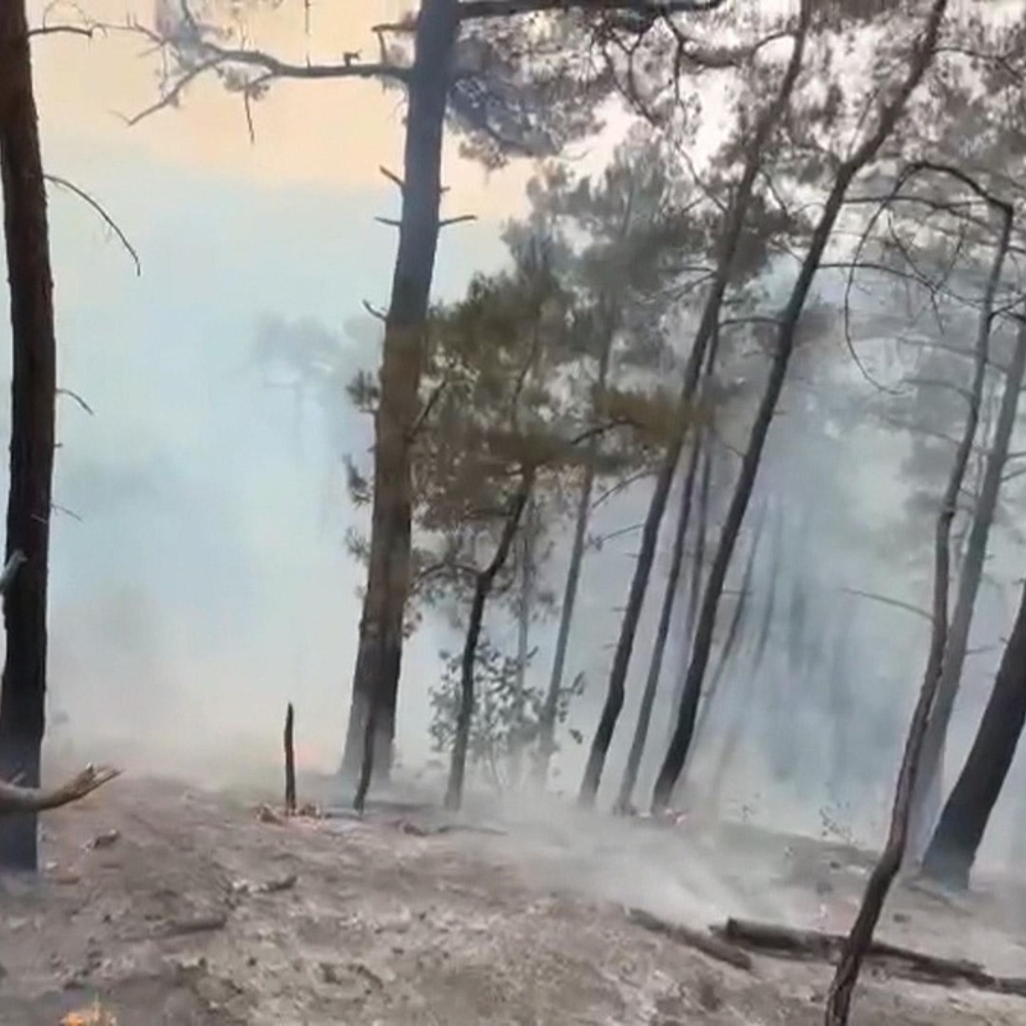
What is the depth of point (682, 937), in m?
2.758
